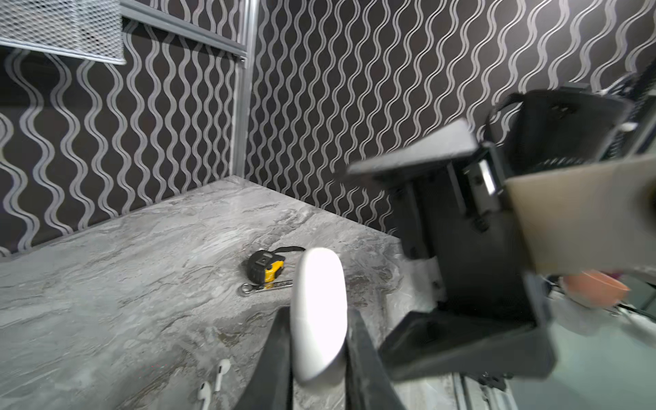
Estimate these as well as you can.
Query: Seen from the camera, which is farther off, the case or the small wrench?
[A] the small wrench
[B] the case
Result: [A] the small wrench
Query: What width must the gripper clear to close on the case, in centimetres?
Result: 2.0 centimetres
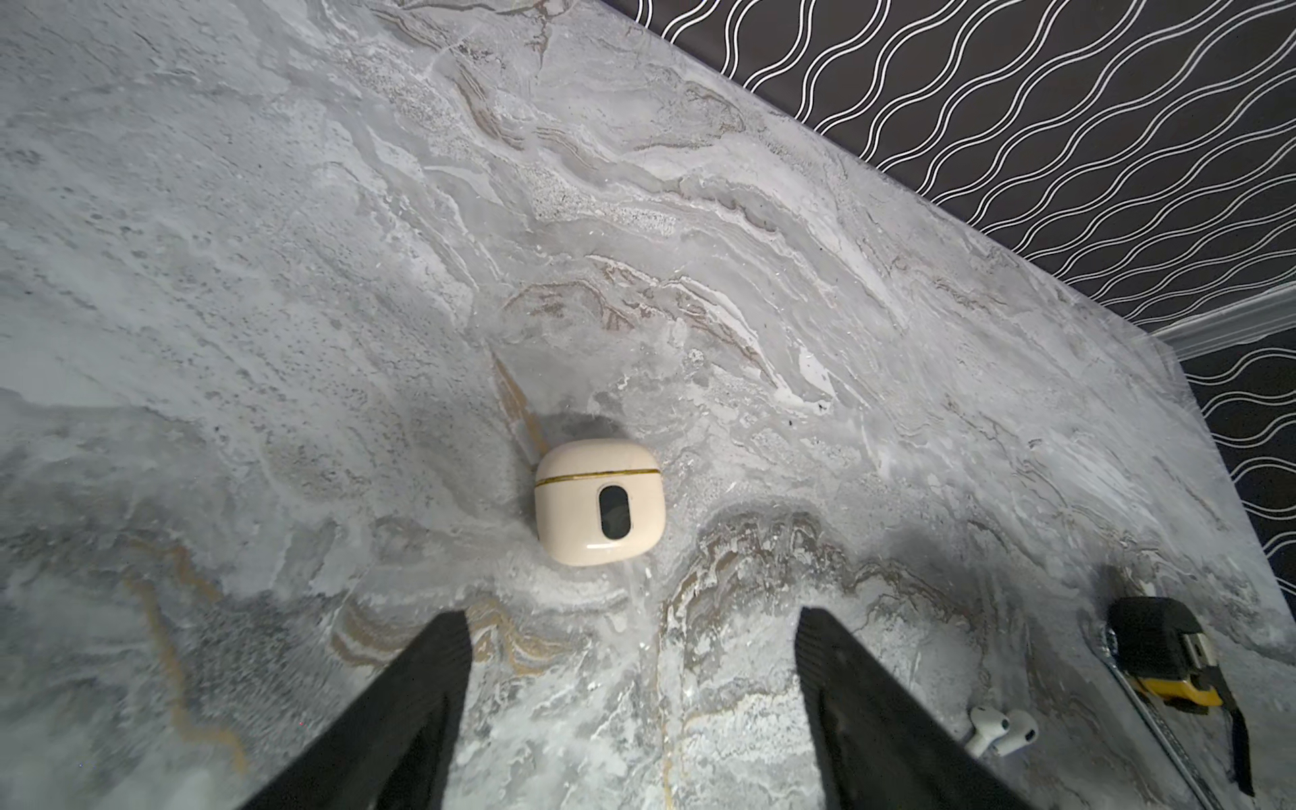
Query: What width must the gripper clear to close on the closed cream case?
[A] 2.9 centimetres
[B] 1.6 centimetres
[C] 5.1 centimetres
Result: [C] 5.1 centimetres
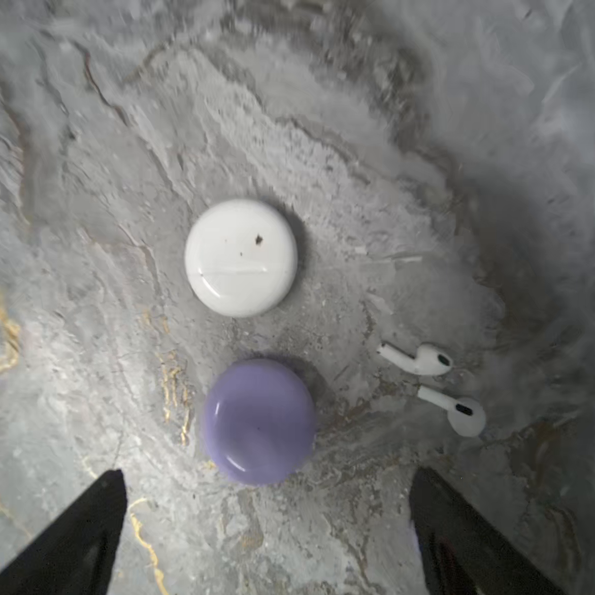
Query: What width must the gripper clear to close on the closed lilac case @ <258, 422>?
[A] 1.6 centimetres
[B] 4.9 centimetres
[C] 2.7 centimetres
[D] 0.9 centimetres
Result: [B] 4.9 centimetres
